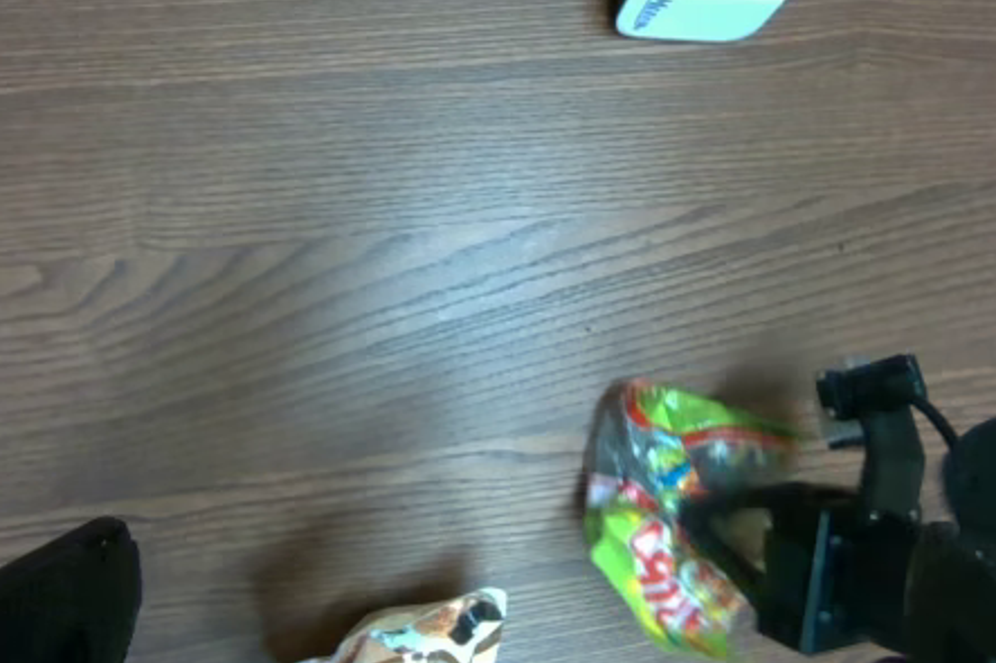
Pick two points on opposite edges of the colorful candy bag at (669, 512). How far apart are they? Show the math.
Actual size ≈ 12.5 cm
Edge pixels: (637, 618), (705, 401)
Size in pixels = √((705 − 637)² + (618 − 401)²) = 227 px
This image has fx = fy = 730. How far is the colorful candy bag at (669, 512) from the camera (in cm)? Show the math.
Distance from the camera = focal length × actual size ÷ size in pixels = 730 × 12.5 ÷ 227 = 40.2 cm
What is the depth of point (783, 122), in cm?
45.4
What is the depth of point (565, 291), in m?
0.422
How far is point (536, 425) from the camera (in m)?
0.415
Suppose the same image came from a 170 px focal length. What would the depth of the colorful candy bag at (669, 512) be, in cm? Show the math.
Distance from the camera = focal length × actual size ÷ size in pixels = 170 × 12.5 ÷ 227 = 9.4 cm
